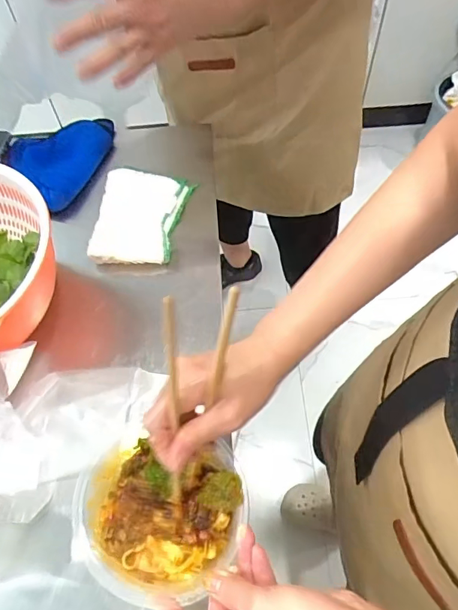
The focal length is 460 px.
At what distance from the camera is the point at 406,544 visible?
14.28 inches

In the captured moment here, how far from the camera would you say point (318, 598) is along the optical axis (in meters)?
0.302

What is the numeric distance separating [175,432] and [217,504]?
0.091 m

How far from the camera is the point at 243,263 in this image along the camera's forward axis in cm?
147.7

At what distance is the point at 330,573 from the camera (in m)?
1.082

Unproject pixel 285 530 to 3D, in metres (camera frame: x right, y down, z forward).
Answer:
(0.143, 0.573, 1.169)

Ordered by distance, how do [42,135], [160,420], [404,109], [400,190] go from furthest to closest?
[404,109] > [42,135] > [400,190] > [160,420]

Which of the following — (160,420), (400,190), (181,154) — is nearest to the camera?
(160,420)

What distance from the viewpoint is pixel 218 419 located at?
34.6 cm

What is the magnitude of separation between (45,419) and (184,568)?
216 mm

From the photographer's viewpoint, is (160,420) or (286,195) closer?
(160,420)

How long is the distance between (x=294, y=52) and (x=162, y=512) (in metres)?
0.608

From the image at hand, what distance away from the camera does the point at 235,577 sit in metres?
0.339

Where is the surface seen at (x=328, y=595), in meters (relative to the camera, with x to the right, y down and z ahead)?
(0.067, 0.197, 0.311)

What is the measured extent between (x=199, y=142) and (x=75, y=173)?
0.234m

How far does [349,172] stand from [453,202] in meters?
0.524

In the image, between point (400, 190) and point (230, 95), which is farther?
point (230, 95)

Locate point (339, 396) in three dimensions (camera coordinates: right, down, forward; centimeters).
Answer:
(16.4, 13.5, 68.0)

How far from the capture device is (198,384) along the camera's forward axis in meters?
0.339

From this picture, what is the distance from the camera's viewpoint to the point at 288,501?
118.1cm

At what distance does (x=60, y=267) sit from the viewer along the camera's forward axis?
1.965ft

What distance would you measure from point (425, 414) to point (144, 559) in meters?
0.255

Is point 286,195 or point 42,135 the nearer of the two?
point 42,135
